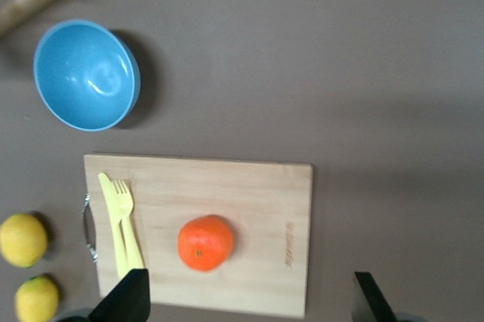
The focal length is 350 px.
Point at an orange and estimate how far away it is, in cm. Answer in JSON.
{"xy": [205, 241], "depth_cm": 45.1}
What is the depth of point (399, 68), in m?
0.44
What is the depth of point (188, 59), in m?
0.46
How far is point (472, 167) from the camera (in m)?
0.46
